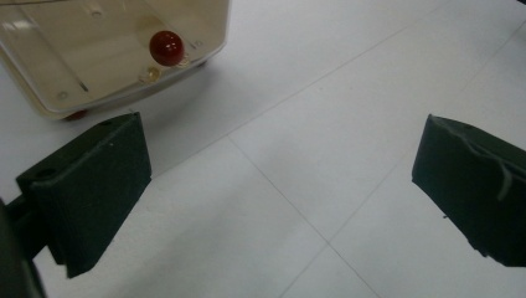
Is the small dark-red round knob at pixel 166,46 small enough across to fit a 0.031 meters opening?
Yes
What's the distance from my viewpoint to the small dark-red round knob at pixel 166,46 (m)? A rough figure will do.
0.13
